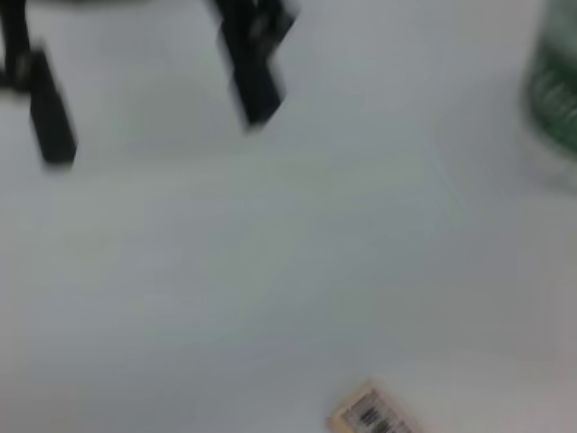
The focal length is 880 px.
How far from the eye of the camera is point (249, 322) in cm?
33.9

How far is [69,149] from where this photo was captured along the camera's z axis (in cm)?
26.4

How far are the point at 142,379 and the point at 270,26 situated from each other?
144 millimetres

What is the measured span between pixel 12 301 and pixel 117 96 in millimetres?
100

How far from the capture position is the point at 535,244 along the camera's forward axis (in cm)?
34.4

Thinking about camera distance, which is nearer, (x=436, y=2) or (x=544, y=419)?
(x=544, y=419)

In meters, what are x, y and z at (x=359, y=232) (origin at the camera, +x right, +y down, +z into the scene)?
(0.028, 0.006, 0.352)

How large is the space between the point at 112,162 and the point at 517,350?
0.180m

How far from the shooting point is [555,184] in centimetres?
35.4

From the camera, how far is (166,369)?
13.13 inches

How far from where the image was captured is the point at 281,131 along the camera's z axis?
373 mm

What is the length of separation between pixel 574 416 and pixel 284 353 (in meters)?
0.104

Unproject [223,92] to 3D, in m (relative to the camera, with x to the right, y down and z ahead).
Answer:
(-0.028, -0.054, 0.384)

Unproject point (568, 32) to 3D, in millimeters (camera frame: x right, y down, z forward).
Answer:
(88, -58, 284)

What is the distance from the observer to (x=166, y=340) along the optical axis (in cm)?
33.8

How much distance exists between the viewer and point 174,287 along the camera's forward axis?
0.347 m

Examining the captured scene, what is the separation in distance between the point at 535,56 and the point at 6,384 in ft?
0.754

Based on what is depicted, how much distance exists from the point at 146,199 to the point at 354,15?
12.5 cm

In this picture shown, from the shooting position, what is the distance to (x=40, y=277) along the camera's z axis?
1.160 feet
